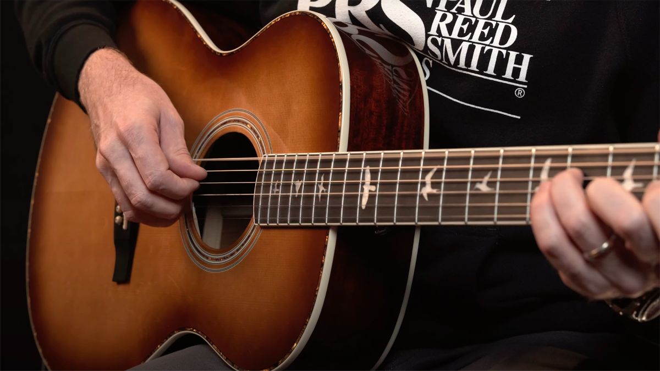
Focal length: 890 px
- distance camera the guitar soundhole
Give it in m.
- 0.751 metres
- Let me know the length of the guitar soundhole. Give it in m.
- 0.100 metres
